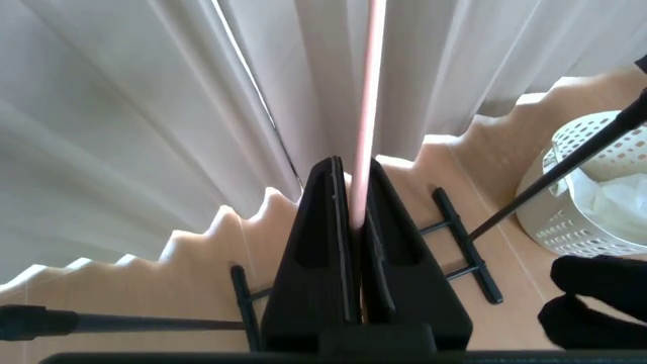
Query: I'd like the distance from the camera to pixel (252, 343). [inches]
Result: 41.0 in.
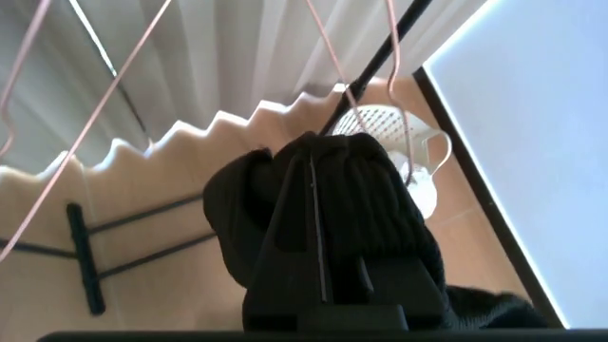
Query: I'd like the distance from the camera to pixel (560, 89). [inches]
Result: 45.0 in.
